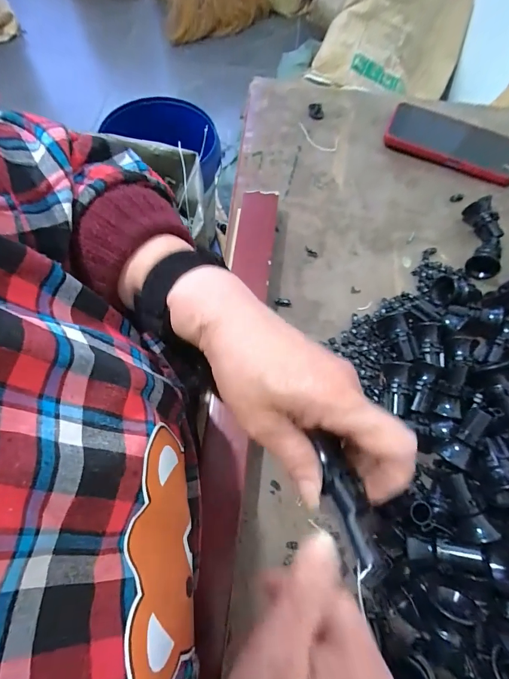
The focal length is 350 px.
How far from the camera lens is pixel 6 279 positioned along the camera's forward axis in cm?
16.1

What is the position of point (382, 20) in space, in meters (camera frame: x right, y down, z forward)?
(0.441, -1.107, 1.277)

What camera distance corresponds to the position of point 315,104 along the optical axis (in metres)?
0.48

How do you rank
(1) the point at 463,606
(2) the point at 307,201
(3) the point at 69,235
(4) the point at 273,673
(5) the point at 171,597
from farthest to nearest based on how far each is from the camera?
(2) the point at 307,201 > (1) the point at 463,606 > (3) the point at 69,235 > (5) the point at 171,597 > (4) the point at 273,673

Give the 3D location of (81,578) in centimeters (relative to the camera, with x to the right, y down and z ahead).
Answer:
(-7.4, 10.2, 14.2)

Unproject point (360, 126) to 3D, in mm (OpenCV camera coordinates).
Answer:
(140, -283, 485)

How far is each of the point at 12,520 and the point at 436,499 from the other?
0.29 metres

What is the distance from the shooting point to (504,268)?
0.41 metres

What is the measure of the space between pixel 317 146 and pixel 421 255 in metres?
0.19

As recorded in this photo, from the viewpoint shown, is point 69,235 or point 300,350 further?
point 69,235

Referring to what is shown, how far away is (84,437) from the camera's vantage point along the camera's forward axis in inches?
6.10

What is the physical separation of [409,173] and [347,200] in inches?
3.76

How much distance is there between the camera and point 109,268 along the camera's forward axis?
0.22 m

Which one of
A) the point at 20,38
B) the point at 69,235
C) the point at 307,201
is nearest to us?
the point at 69,235

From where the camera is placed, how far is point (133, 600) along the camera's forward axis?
0.510 feet

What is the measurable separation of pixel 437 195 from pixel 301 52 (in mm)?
1268

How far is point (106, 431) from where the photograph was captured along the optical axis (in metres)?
0.17

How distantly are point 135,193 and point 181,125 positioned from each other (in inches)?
32.91

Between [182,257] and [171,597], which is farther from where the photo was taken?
[182,257]

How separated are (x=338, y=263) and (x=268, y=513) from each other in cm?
26.3

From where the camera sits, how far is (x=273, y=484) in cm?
29.2

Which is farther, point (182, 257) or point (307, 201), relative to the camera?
point (307, 201)

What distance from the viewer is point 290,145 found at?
0.45 metres
